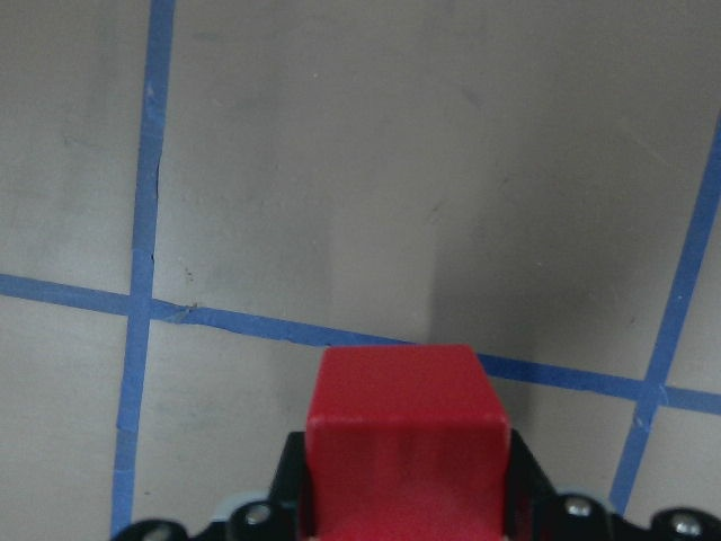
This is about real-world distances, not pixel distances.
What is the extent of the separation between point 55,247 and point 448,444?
0.641 ft

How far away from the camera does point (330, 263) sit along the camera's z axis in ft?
0.76

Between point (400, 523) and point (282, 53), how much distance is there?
0.18m

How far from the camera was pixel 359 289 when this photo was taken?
9.16 inches

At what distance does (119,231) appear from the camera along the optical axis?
0.755 ft

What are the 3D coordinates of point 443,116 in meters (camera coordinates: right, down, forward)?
(0.033, -0.064, 0.217)

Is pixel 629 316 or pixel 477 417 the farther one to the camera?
pixel 629 316

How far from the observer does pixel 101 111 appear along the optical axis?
220mm

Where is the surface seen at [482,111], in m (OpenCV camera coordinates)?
(0.049, -0.066, 0.216)

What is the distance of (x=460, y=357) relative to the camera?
0.553ft

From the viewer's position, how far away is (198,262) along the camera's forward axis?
9.13 inches

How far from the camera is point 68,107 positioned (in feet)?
0.72

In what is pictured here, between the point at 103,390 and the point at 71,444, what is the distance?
3.4 cm

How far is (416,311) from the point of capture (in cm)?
23.4

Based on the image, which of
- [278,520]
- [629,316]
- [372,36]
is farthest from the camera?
[629,316]

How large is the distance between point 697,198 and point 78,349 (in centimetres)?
28.2

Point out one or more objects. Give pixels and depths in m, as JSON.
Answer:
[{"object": "red block", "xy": [400, 433], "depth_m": 0.130}]

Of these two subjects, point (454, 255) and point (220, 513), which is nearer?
point (454, 255)
